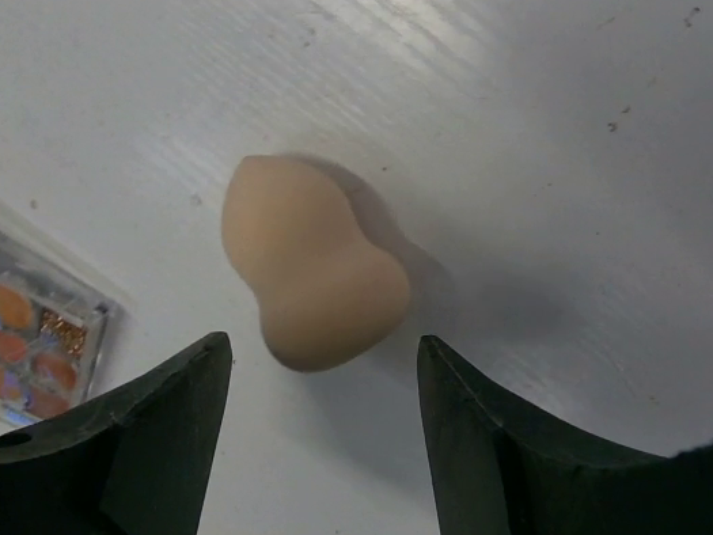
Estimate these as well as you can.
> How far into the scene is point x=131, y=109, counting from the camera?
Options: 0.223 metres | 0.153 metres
0.153 metres
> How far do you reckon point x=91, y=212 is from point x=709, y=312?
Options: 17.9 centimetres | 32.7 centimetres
17.9 centimetres
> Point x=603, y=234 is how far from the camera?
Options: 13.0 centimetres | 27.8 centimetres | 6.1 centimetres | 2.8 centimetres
13.0 centimetres
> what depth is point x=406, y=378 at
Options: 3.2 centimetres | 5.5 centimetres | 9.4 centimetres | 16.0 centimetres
16.0 centimetres
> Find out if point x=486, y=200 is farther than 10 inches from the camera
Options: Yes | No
No
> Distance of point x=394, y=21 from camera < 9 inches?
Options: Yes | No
Yes
